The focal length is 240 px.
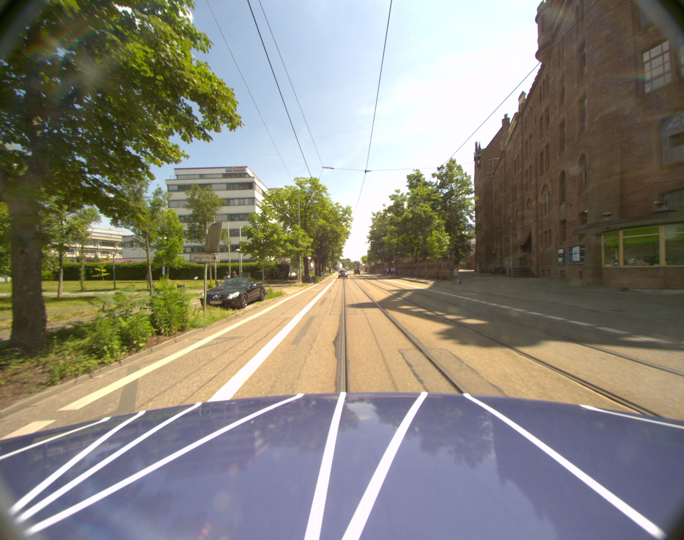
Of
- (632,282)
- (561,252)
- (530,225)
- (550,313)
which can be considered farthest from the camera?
(530,225)

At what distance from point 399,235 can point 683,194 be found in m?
27.8

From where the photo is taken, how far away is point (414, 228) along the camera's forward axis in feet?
144

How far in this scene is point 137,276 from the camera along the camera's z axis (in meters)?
41.5

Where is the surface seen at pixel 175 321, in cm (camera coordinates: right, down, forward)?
(-427, 125, 612)

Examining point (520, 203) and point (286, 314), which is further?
point (520, 203)

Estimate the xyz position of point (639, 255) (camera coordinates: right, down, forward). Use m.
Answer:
(15.02, -0.86, 12.18)

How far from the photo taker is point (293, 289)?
23.1m

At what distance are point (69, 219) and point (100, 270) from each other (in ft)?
144

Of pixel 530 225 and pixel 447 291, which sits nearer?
pixel 447 291

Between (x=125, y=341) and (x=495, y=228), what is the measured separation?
55.8 metres

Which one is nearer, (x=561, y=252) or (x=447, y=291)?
(x=447, y=291)

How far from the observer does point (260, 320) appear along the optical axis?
28.1ft

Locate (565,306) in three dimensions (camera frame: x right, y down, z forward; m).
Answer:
(8.92, 1.35, 9.67)

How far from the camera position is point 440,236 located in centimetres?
3001

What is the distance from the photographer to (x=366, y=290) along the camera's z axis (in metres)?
19.2

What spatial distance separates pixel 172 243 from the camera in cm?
3434

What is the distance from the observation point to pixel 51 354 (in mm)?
3917

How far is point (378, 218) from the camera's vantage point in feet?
254

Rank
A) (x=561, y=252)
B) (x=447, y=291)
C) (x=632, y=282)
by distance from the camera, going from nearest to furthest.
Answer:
(x=632, y=282) < (x=447, y=291) < (x=561, y=252)

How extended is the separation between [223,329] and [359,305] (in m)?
5.82

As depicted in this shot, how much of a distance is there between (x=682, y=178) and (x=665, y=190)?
25.8 inches

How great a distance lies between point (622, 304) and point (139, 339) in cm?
1542
